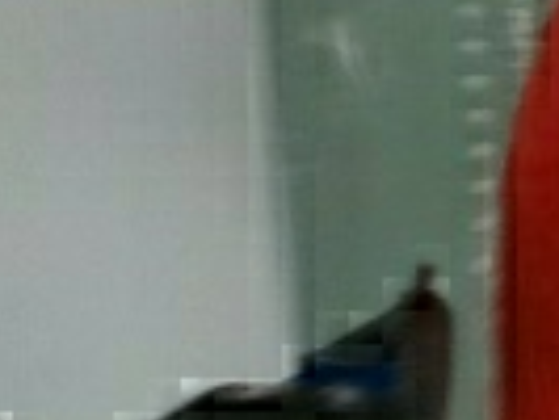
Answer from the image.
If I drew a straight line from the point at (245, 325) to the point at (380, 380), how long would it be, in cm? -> Around 15.2 cm, point to point.
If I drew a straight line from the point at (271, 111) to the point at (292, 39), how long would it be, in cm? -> Around 1.6 cm, point to point.
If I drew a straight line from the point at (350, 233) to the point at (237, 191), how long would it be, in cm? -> Around 2.6 cm, point to point.
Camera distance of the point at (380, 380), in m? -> The depth is 0.131 m.
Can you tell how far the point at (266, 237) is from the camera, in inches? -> The depth is 11.2 in.
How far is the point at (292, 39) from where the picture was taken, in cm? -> 28.6 cm.
